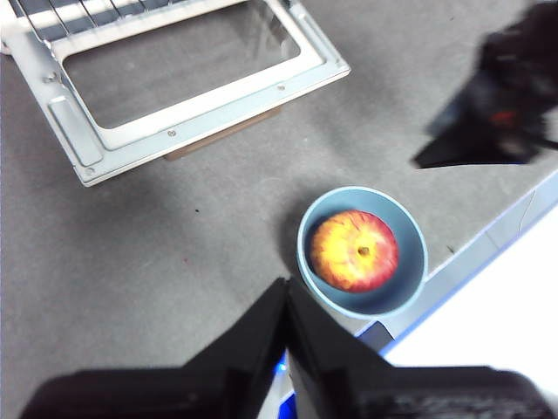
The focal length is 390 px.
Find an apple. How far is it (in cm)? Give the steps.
Pixel: (353, 246)
Edges: (310, 250), (398, 250)
Span in the image = 398 - 310 = 88 px
Physical span ~ 7.7 cm
Distance = focal length * physical span / span in the image = 390 * 7.7 / 88 = 34.1 cm
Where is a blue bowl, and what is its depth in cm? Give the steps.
Pixel: (396, 294)
Edges: (337, 309), (386, 196)
Span in the image = sqrt((386 - 337)**2 + (309 - 196)**2) = 123 px
Physical span ~ 11.4 cm
Distance = focal length * physical span / span in the image = 390 * 11.4 / 123 = 36.1 cm
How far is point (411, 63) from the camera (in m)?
0.518
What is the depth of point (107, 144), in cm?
33.9
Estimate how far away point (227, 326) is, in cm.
35.1
